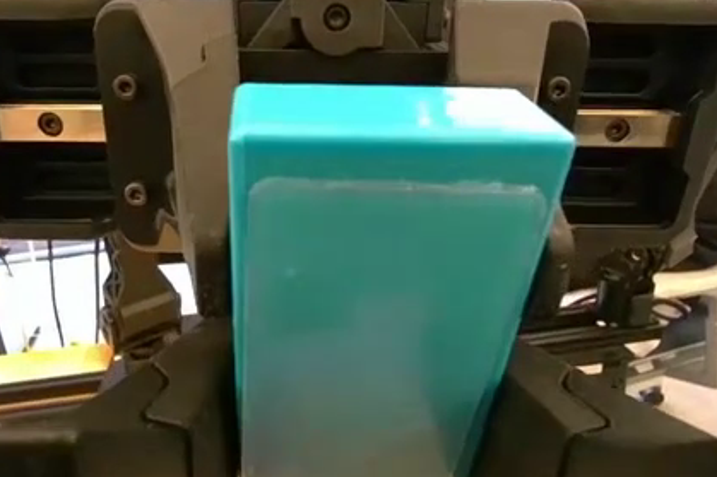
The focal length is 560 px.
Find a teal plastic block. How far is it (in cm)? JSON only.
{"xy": [397, 180], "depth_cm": 5.9}
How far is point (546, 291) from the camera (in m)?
0.072
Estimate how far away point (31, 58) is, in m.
0.139
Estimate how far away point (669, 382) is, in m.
1.797
